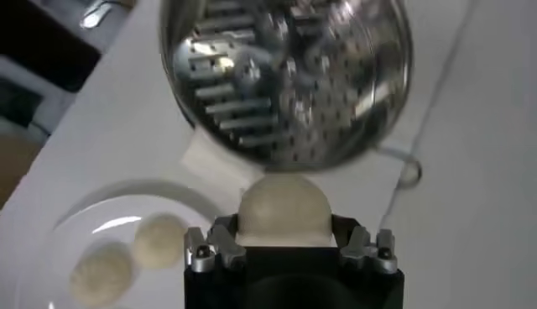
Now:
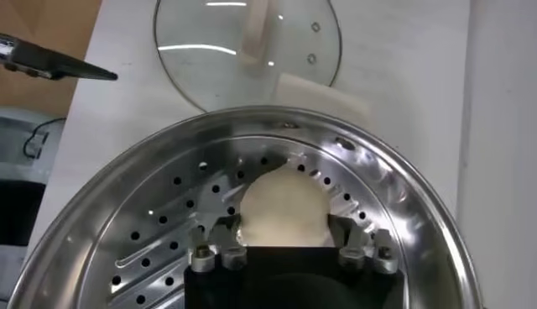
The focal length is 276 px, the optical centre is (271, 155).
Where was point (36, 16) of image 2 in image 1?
out of view
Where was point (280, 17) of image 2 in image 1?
out of view
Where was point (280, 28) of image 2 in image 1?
out of view
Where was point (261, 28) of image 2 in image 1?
out of view
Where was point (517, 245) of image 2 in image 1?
[453, 206]
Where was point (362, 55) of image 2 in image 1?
hidden
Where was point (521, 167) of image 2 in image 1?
[480, 156]
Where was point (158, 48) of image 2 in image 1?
out of view
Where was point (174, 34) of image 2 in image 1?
out of view
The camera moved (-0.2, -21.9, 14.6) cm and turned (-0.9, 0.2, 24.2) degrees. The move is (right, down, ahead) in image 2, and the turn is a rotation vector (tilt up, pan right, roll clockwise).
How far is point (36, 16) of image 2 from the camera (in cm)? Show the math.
In image 1: out of view, so can't triangulate
Estimated depth ~ 107.2 cm
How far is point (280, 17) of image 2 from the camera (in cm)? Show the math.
In image 1: out of view, so can't triangulate
Estimated depth ~ 42.6 cm
